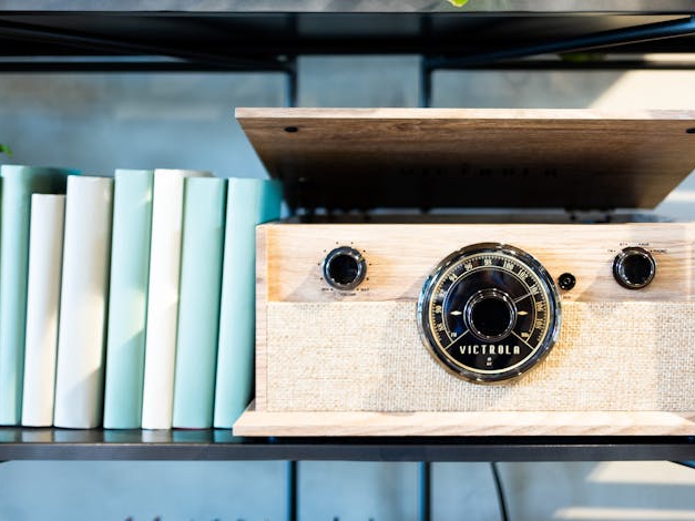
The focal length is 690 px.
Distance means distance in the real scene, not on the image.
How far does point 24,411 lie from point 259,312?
1.00 ft

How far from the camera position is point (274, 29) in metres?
0.96

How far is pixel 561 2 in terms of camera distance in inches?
27.7

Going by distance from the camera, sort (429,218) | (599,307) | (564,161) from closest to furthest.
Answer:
(599,307) → (564,161) → (429,218)

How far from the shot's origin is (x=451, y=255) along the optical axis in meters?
0.68

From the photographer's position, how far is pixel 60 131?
3.92 ft

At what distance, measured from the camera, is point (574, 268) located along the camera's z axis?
2.26 ft

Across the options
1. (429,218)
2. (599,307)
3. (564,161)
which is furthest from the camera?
(429,218)

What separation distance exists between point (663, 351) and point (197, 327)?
1.58 feet

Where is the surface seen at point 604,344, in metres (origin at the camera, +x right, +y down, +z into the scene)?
(0.26, 0.08, 0.69)

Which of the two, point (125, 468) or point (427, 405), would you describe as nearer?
point (427, 405)

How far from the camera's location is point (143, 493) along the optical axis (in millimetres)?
1217

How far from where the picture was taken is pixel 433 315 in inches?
26.8

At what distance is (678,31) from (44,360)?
769mm

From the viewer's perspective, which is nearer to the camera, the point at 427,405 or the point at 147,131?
the point at 427,405

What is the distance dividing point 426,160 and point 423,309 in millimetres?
234

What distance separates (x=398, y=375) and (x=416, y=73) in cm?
65

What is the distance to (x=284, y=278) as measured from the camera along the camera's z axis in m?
0.69

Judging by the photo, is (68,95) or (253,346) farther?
(68,95)

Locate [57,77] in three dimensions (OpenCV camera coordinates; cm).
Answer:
(-50, -32, 119)

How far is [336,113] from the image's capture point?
0.64 metres

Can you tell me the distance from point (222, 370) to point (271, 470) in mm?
525

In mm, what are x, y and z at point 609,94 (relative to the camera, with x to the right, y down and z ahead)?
(445, -282, 1177)
